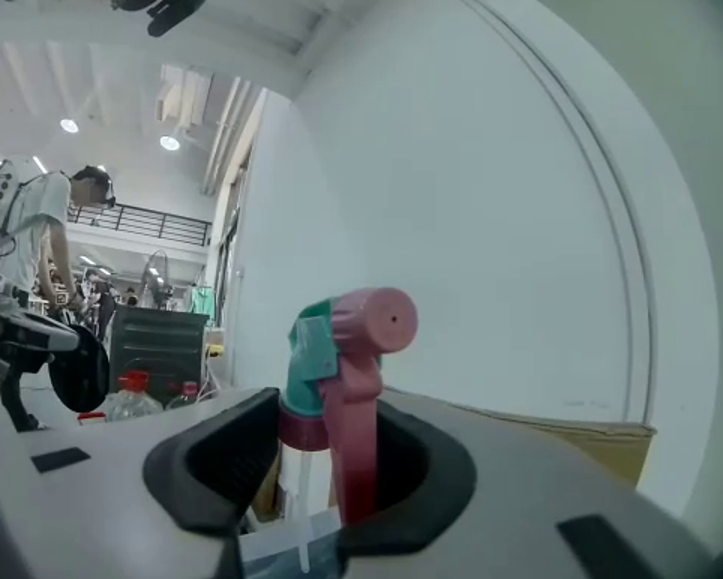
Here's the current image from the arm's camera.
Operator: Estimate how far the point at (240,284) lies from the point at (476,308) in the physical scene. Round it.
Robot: approx 171 cm
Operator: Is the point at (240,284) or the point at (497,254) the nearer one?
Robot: The point at (497,254) sits closer.
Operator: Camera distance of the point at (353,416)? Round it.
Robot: About 7 cm.
